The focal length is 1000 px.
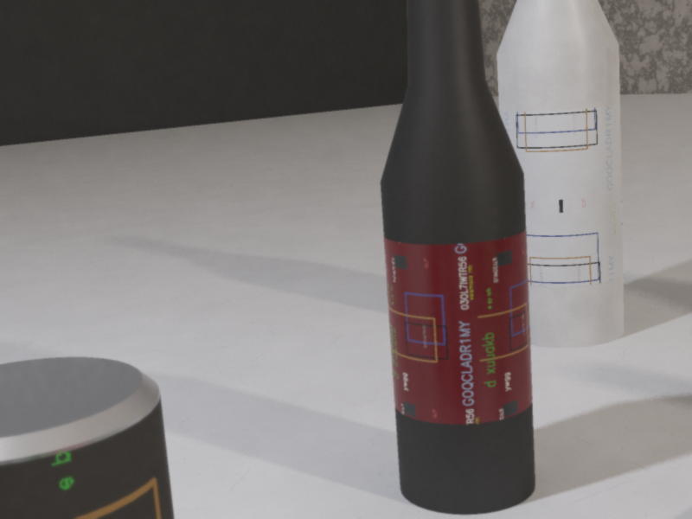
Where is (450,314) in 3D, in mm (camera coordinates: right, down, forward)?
(42, 22, 402)

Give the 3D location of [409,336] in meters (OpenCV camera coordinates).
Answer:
(0.026, 0.032, 0.413)

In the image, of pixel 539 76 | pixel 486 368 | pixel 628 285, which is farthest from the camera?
pixel 628 285

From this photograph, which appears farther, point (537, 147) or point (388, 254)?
point (537, 147)

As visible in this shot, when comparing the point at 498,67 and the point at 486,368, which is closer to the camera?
the point at 486,368

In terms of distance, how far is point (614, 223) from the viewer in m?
0.634

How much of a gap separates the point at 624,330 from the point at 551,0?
0.221 m

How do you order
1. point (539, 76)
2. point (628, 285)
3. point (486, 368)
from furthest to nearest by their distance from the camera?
point (628, 285) > point (539, 76) > point (486, 368)

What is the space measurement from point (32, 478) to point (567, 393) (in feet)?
1.247

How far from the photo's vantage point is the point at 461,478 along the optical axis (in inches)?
16.35

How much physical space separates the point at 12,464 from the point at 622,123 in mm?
2244

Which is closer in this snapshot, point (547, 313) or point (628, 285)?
point (547, 313)

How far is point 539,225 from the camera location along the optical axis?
2.061 ft

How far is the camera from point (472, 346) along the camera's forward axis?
0.404 meters

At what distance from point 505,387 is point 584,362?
0.212 meters

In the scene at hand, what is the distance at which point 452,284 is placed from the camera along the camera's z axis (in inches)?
15.71

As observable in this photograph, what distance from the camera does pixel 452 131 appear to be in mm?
394

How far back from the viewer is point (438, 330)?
0.405 m

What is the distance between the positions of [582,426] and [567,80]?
216 mm

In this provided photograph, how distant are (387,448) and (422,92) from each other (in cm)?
18.6

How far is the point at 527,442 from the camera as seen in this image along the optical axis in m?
0.426

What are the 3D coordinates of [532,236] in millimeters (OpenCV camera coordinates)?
(118, -14, 633)

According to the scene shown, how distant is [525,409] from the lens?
0.422 metres
